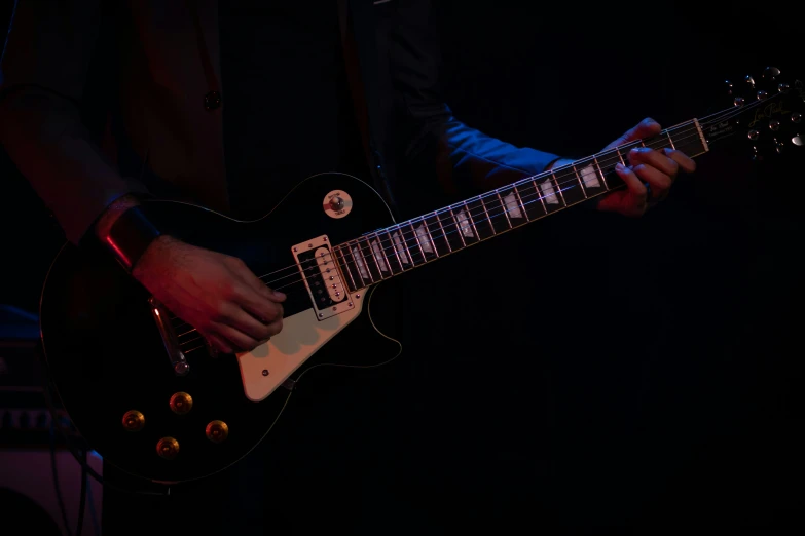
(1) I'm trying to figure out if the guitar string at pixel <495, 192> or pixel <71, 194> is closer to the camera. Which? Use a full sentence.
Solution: Between the guitar string at pixel <495, 192> and pixel <71, 194>, the one that comes first in depth is pixel <71, 194>.
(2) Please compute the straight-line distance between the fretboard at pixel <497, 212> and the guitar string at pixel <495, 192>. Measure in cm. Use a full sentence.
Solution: A straight line from the fretboard at pixel <497, 212> to the guitar string at pixel <495, 192> would be 2.3 centimetres long.
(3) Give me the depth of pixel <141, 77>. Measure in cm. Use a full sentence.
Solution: The distance from the camera to pixel <141, 77> is 76.9 centimetres.
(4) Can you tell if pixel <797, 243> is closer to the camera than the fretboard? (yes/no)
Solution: No
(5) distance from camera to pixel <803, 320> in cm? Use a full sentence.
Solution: Pixel <803, 320> is at a depth of 101.4 centimetres.
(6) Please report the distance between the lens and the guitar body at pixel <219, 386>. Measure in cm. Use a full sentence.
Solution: In this image, the depth of the guitar body at pixel <219, 386> is roughly 71.9 centimetres.
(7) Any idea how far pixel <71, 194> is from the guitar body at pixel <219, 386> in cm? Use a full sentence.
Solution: The actual distance between pixel <71, 194> and the guitar body at pixel <219, 386> is close to 24.5 centimetres.
